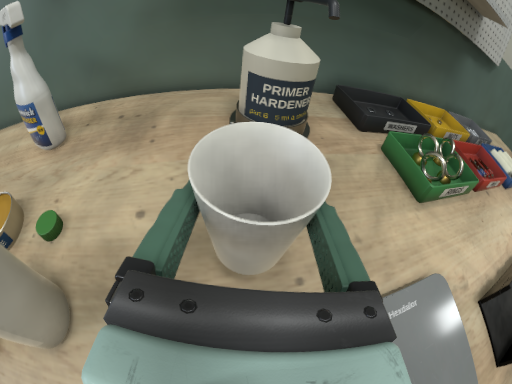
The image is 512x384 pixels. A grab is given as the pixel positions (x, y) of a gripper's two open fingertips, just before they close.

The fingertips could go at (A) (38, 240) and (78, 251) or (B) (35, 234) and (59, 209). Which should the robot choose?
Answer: B

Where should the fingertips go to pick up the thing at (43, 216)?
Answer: [[38, 245], [65, 211]]

